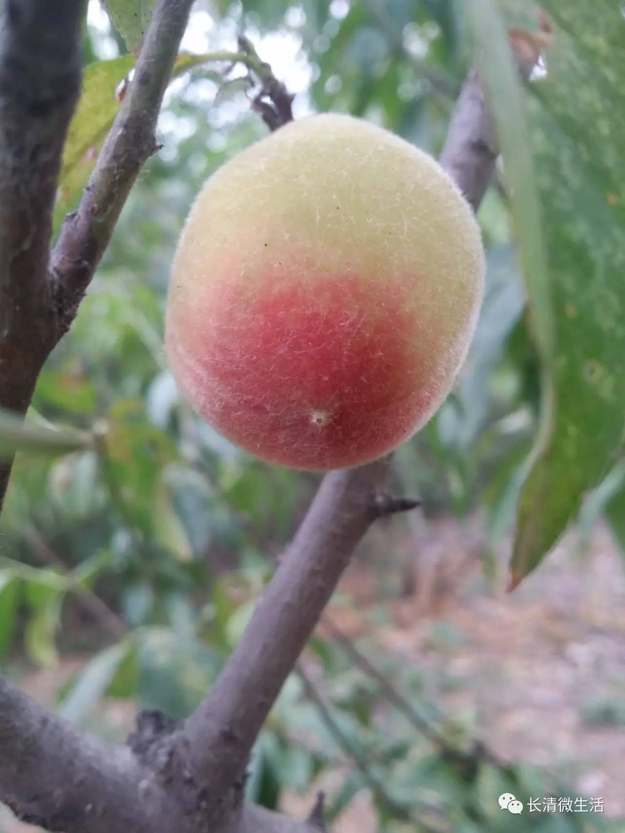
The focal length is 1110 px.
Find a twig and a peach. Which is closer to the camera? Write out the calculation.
Twig: at (307, 560), depth: about 24.5 cm
Peach: at (323, 294), depth: about 19.0 cm
Compare the depths: 19.0 < 24.5
Closer to the camera: peach
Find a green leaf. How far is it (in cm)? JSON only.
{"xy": [97, 123], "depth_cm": 22.5}
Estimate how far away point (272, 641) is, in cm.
23.9
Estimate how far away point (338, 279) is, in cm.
18.9
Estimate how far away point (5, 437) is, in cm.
13.3
